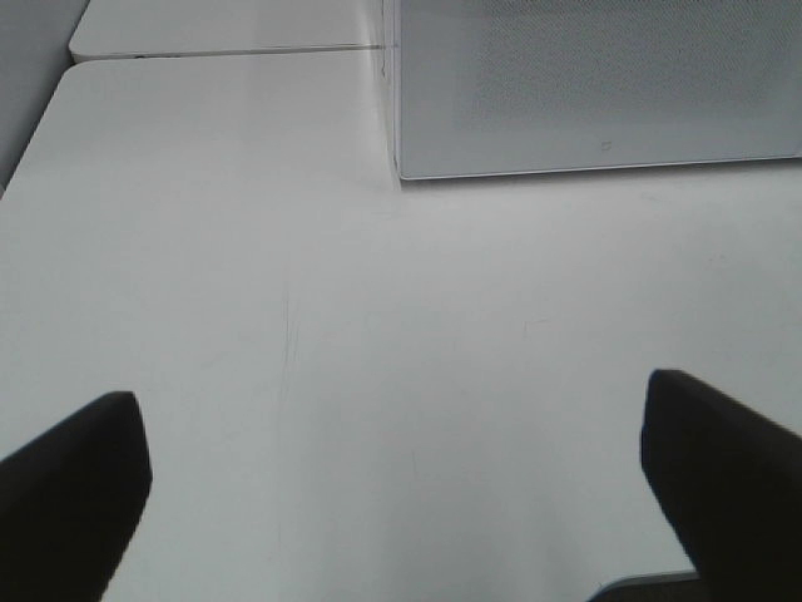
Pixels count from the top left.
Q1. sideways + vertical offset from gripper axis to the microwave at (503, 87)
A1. right: 8.3 centimetres / up: 3.8 centimetres

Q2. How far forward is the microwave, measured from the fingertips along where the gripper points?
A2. 37.8 centimetres

